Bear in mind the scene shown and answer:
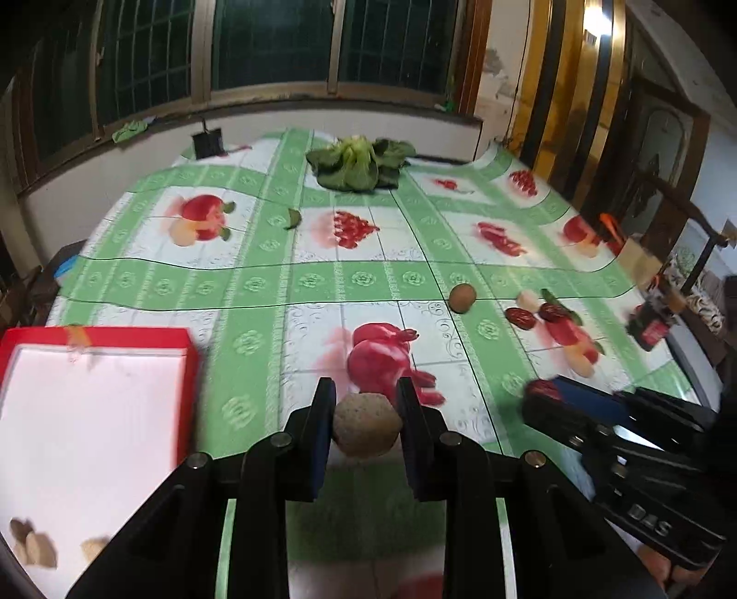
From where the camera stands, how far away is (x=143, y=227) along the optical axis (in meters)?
0.242

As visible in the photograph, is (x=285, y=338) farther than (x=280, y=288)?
No

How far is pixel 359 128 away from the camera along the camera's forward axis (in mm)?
1084

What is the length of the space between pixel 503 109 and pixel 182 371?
165.7cm

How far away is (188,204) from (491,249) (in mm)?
378

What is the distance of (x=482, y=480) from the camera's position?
58mm

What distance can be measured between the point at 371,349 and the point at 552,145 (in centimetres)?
151.5

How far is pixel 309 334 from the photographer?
0.680 ft

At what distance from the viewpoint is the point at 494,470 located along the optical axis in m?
0.067

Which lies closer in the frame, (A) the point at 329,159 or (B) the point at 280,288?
(B) the point at 280,288

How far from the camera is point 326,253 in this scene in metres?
0.282

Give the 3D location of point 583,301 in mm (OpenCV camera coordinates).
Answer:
(271, -13, 277)

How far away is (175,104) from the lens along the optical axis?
0.821 m

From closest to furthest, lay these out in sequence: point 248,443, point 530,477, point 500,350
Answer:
point 530,477, point 248,443, point 500,350

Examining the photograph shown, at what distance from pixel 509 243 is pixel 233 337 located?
355 millimetres

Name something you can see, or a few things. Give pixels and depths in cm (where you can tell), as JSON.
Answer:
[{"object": "table", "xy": [258, 281], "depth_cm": 24.5}, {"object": "red box", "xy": [96, 414]}]

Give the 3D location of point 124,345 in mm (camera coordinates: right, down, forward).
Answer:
(-182, 25, 156)

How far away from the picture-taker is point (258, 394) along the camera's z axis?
16.9cm
